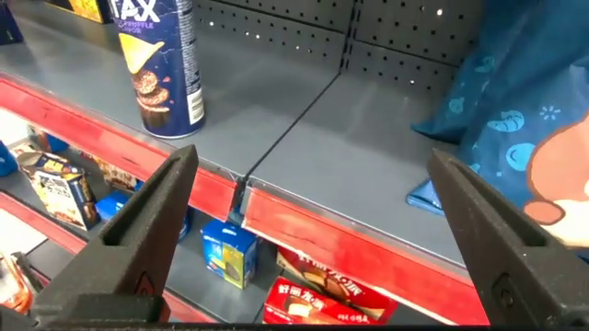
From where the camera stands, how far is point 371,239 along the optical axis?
9.38 inches

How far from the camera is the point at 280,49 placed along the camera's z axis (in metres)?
0.473

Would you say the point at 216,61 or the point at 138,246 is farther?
the point at 216,61

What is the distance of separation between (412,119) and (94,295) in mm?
365

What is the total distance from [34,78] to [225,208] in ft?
0.939

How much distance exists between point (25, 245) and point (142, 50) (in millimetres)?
1080

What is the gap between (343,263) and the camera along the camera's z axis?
0.822ft

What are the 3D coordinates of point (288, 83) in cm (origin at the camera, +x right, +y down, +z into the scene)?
(-0.8, -11.1, 40.5)

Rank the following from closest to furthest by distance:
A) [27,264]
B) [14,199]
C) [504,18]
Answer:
[504,18] → [14,199] → [27,264]

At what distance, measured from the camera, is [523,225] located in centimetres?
8.3

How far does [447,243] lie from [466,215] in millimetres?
161

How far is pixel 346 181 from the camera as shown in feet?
0.899

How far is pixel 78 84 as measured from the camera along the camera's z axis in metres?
0.348

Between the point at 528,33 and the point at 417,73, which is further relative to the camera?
the point at 417,73

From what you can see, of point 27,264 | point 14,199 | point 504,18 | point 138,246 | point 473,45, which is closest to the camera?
point 138,246

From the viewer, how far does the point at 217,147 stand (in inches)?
11.49

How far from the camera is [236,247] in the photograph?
0.509m

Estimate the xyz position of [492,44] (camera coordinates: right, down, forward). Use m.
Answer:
(0.183, -0.112, 0.276)

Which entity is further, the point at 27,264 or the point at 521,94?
the point at 27,264

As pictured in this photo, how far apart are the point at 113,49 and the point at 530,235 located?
0.506 meters

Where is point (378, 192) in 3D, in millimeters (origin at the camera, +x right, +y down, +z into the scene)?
(75, 24, 268)

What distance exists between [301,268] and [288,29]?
41.7 centimetres

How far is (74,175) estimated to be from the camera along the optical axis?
0.562 meters
